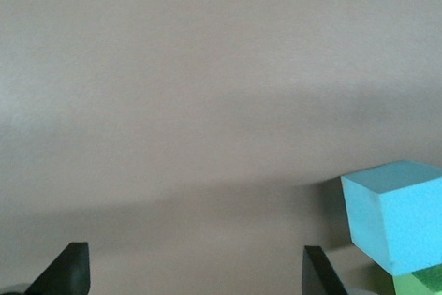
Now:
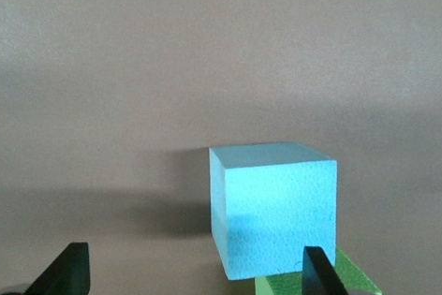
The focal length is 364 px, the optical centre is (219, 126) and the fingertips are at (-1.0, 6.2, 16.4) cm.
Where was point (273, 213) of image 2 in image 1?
[418, 221]
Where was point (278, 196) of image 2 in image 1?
[420, 207]
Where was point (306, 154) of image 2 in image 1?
[429, 171]
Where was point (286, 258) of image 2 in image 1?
[433, 254]
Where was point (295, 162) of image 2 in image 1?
[427, 179]
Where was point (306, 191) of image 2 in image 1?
[440, 200]
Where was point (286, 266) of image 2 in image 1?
[434, 260]
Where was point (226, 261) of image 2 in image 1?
[387, 262]
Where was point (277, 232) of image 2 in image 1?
[424, 235]
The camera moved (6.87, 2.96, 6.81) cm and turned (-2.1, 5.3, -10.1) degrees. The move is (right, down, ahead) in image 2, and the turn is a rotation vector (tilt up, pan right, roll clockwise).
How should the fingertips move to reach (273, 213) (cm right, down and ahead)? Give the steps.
Match in image 1: (418, 221)
Lens distortion: small
Without the rotation = (418, 221) rotated by (2.1, -5.3, 10.1) degrees = (357, 232)
Parallax in x = 357 − 273 = 84 px
Pixels from centre = 357 − 219 = 138 px
Depth = (focal length × move right − pixels from centre × move ahead) ÷ parallax = (364 × 6.87 − 138 × 6.81) ÷ 84 = (2500.68 − 939.78) ÷ 84 = 1560.9 ÷ 84 = 18.6 cm
Right of the camera = (x − centre x) × depth ÷ focal length = (273 − 219) × 18.6 ÷ 364 = 2.8 cm
Down from the camera = (y − centre y) × depth ÷ focal length = (213 − 126) × 18.6 ÷ 364 = 4.4 cm
From the fingertips = (right, down, depth) − fingertips = (2.8, 4.4, 18.6) − (-1.0, 6.2, 16.4) = (3.8, -1.8, 2.2) cm
Would the fingertips close on that exact spot? no
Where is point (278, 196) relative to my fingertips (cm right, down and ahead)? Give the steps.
Match in image 1: (420, 207)
Lens distortion: small
Without the rotation = (420, 207) rotated by (2.1, -5.3, 10.1) degrees = (362, 219)
Parallax in x = 362 − 278 = 84 px
Pixels from centre = 362 − 219 = 143 px
Depth = (focal length × move right − pixels from centre × move ahead) ÷ parallax = (364 × 6.87 − 143 × 6.81) ÷ 84 = (2500.68 − 973.83) ÷ 84 = 1526.85 ÷ 84 = 18.2 cm
Right of the camera = (x − centre x) × depth ÷ focal length = (278 − 219) × 18.2 ÷ 364 = 2.9 cm
Down from the camera = (y − centre y) × depth ÷ focal length = (196 − 126) × 18.2 ÷ 364 = 3.5 cm
From the fingertips = (right, down, depth) − fingertips = (2.9, 3.5, 18.2) − (-1.0, 6.2, 16.4) = (3.9, -2.7, 1.8) cm
Would the fingertips close on that exact spot? no
